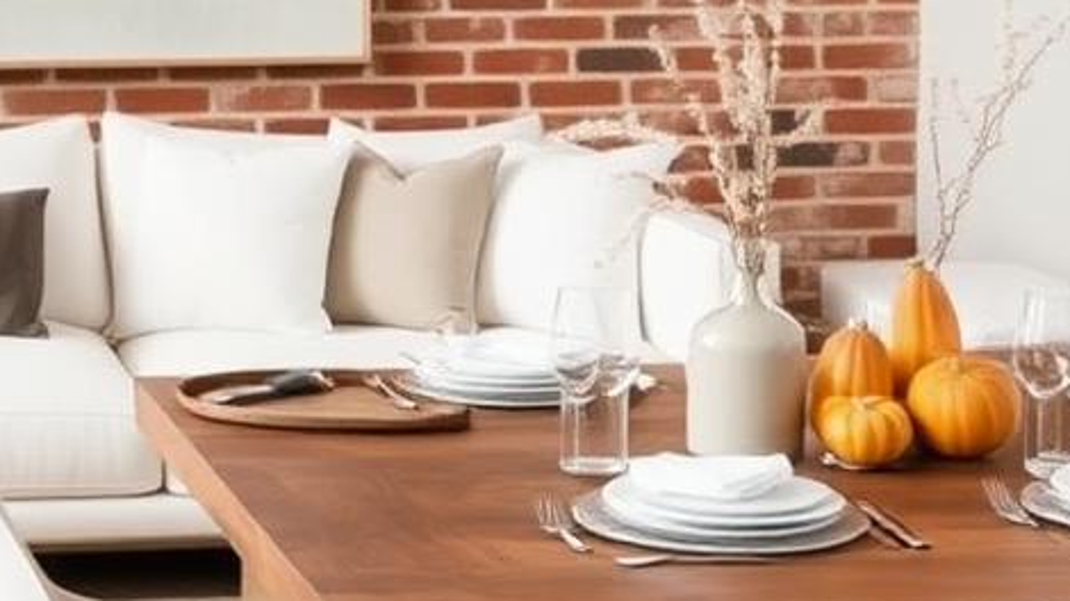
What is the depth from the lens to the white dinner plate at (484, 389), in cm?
370.7
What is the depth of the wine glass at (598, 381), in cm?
331.1
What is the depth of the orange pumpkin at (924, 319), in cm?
346.7
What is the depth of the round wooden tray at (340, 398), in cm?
364.8
